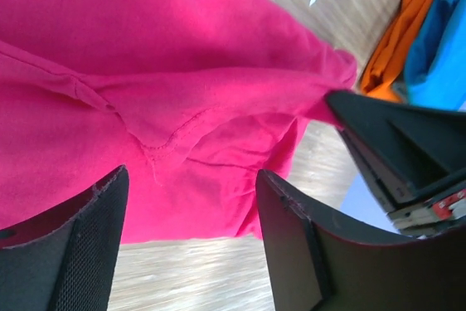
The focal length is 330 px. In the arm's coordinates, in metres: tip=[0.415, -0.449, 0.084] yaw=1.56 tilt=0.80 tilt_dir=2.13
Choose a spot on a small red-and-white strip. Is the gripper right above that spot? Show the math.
Small red-and-white strip: at (445, 206)
Spot straight below the gripper: (144, 144)
Offset right in the image ≈ 0.089 m
Offset up in the image ≈ -0.015 m
Image right, in the arm's axes = (cos(yaw), sin(yaw)) = (cos(1.56), sin(1.56)) = (0.011, 1.000)
Image up, in the arm's axes = (-sin(yaw), cos(yaw)) = (-1.000, 0.011)
Move = offset right * image right + offset up * image up = 0.089 * (0.011, 1.000) + (-0.015) * (-1.000, 0.011) = (0.016, 0.089) m
Target = tip + move = (0.415, -0.449) + (0.016, 0.089) = (0.431, -0.360) m
Distance to move = sqrt(0.016^2 + 0.089^2) = 0.090 m
Lined up (within 0.02 m)? 0.090 >= 0.02, so no
